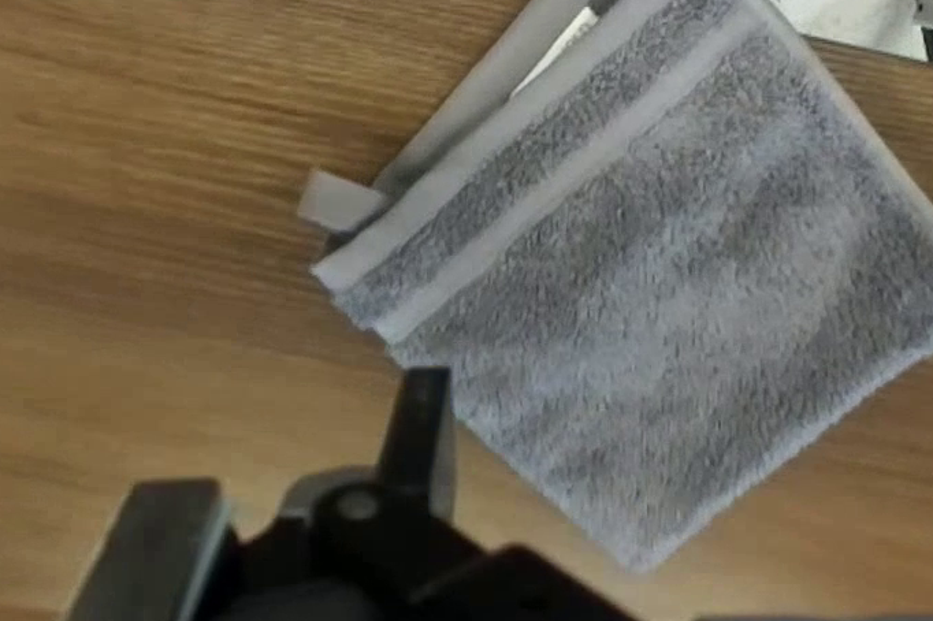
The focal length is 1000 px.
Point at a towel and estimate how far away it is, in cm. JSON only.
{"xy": [672, 263], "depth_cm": 33.7}
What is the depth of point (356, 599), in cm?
10.5
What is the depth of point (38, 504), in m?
0.373
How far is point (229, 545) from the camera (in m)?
0.107
